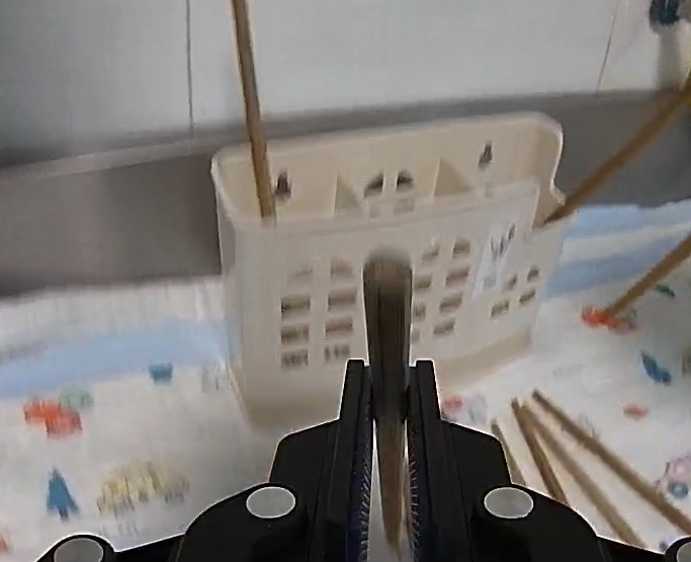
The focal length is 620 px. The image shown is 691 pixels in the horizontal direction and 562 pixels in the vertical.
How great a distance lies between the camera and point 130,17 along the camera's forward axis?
1.042ft

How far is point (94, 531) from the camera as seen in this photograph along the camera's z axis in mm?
282

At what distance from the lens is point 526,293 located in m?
0.36

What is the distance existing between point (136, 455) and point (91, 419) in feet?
0.12

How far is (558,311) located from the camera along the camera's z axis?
435mm

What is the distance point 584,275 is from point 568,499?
0.21 m

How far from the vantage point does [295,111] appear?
1.304 feet

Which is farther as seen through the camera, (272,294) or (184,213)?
(184,213)

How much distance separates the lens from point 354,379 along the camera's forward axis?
11.8 cm

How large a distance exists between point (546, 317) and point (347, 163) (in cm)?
19.9

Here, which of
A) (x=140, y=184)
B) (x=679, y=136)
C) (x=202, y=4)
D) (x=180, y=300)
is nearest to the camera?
(x=202, y=4)

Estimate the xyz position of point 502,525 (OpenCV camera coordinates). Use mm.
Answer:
(20, 33, 78)

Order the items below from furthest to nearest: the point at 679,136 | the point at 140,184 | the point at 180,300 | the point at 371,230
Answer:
1. the point at 679,136
2. the point at 180,300
3. the point at 140,184
4. the point at 371,230

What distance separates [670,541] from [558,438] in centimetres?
9.2

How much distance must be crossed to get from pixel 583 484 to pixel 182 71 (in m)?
0.33

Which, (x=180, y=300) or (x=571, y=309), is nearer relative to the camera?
(x=180, y=300)

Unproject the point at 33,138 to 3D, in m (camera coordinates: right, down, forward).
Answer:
(-0.192, -0.082, 0.340)

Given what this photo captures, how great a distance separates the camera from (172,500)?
0.30m

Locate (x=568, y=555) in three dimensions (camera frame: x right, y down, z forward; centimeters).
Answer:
(2.7, 3.5, 7.0)

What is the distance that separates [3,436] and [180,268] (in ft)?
0.53

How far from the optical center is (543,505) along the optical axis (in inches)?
3.12

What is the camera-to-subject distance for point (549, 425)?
35.3 cm

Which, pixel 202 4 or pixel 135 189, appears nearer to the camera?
pixel 202 4
